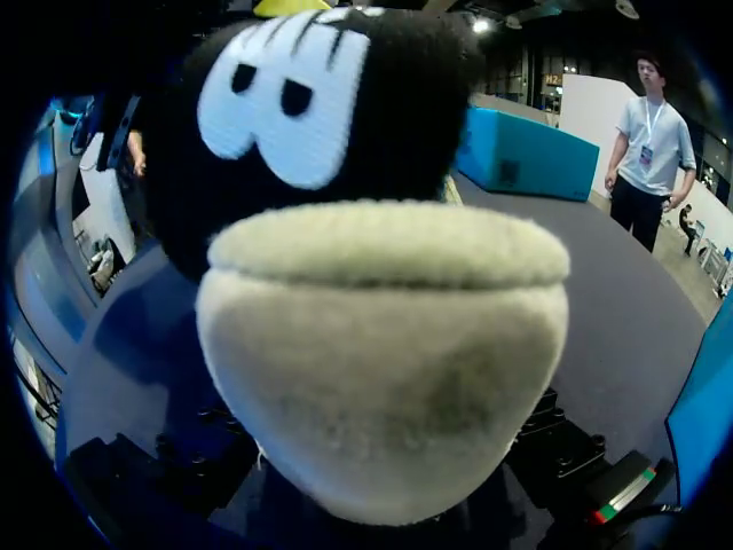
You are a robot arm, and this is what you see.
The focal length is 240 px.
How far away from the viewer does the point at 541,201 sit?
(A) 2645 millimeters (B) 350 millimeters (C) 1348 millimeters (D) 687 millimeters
(B)
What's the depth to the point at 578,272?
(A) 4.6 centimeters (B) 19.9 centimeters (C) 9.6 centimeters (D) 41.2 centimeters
(B)
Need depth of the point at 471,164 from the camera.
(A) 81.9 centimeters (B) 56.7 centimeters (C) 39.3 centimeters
(C)
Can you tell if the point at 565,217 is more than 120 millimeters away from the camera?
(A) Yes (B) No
(A)
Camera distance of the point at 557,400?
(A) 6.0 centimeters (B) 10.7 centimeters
(B)
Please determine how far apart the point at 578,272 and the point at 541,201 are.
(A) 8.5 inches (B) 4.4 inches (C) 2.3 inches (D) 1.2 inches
(A)
